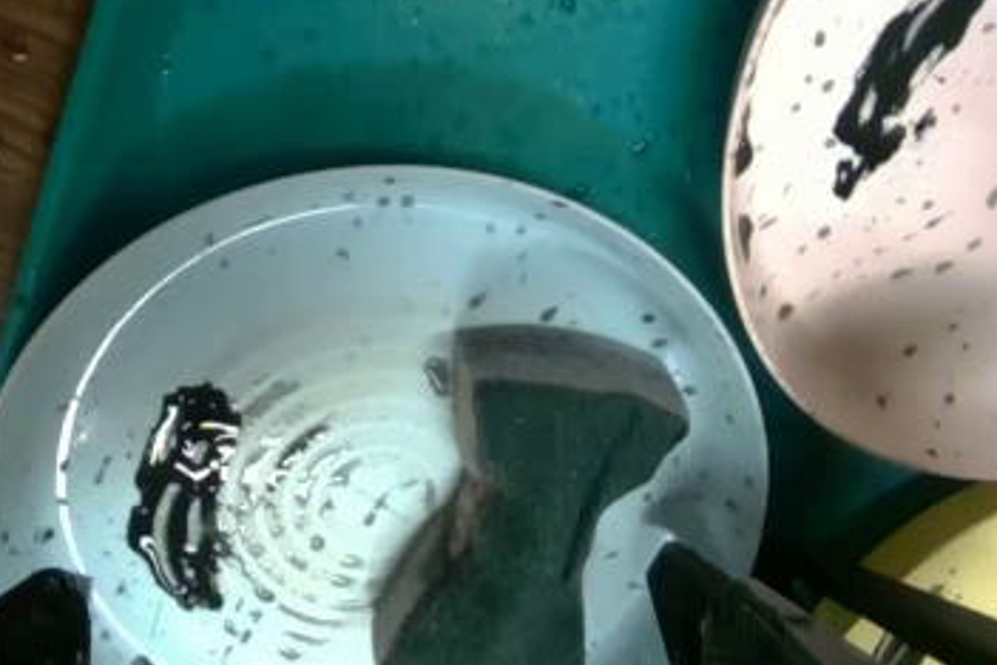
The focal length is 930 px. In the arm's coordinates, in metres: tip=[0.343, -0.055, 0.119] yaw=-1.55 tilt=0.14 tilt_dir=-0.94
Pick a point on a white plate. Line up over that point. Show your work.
White plate: at (296, 294)
Where the gripper would land: (329, 246)
Offset right in the image ≈ -0.007 m
Offset up in the image ≈ -0.012 m
Image right, in the arm's axes = (cos(yaw), sin(yaw)) = (cos(-1.55), sin(-1.55)) = (0.021, -1.000)
Image up, in the arm's axes = (-sin(yaw), cos(yaw)) = (1.000, 0.021)
Move = offset right × image right + offset up × image up = -0.007 × (0.021, -1.000) + (-0.012) × (1.000, 0.021) = (-0.012, 0.007) m
Target = tip + move = (0.343, -0.055) + (-0.012, 0.007) = (0.331, -0.048) m
Length of the move = √((-0.012)² + 0.007²) = 0.014 m
Lined up to begin with (within 0.02 m)? 0.014 < 0.02, so yes
